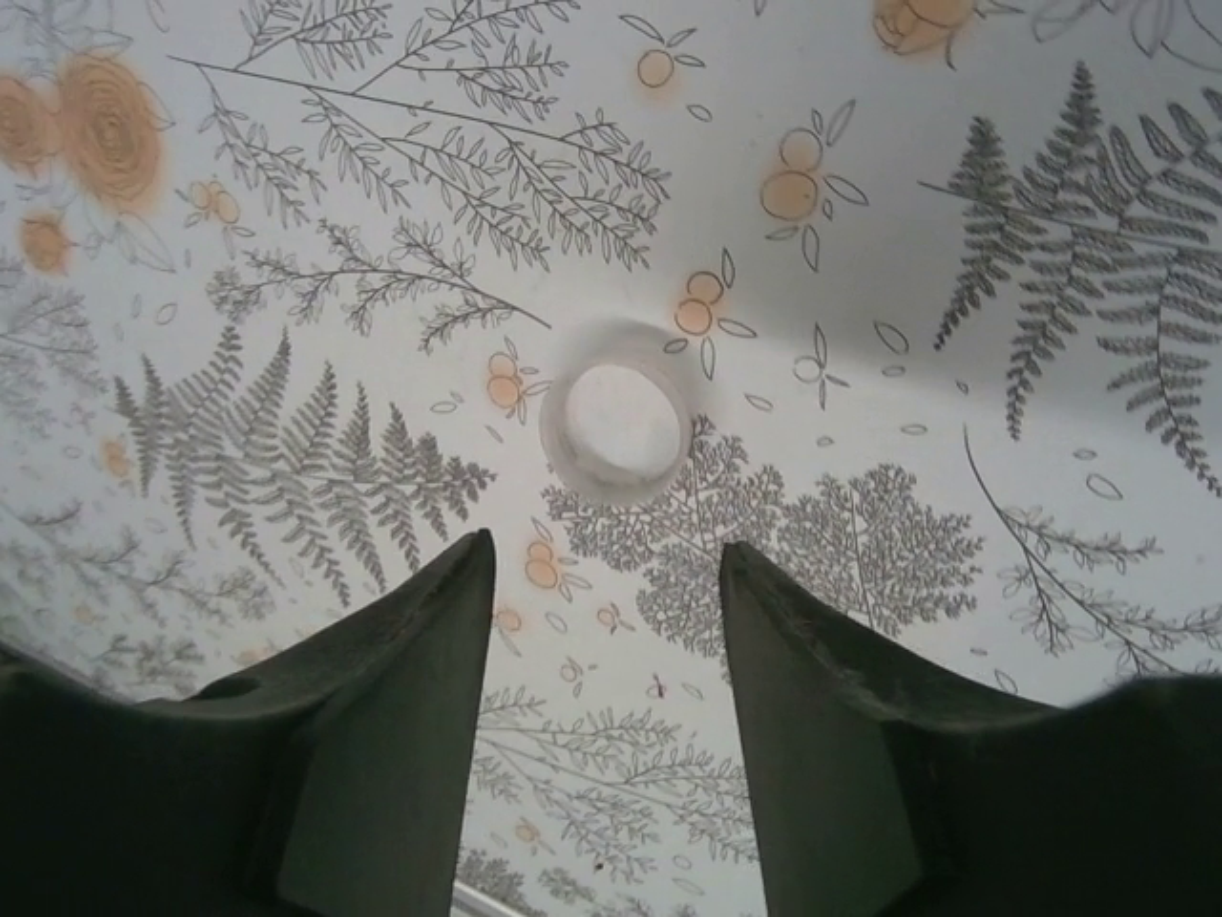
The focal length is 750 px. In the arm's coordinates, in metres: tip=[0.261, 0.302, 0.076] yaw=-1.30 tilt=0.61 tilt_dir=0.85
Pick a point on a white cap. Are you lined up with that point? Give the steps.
White cap: at (615, 425)
Where the gripper would land if lowered vertically: (695, 447)
Offset right in the image ~ -0.023 m
Offset up in the image ~ 0.003 m
Image right, in the arm's axes = (cos(yaw), sin(yaw)) = (cos(-1.30), sin(-1.30)) = (0.267, -0.964)
Image up, in the arm's axes = (-sin(yaw), cos(yaw)) = (0.964, 0.267)
Move = offset right * image right + offset up * image up = -0.023 * (0.267, -0.964) + 0.003 * (0.964, 0.267) = (-0.003, 0.023) m
New position = tip + move = (0.261, 0.302) + (-0.003, 0.023) = (0.258, 0.325) m
Length of the move = sqrt((-0.003)**2 + 0.023**2) = 0.023 m
Lined up (within 0.02 m)? 0.023 >= 0.02, so no
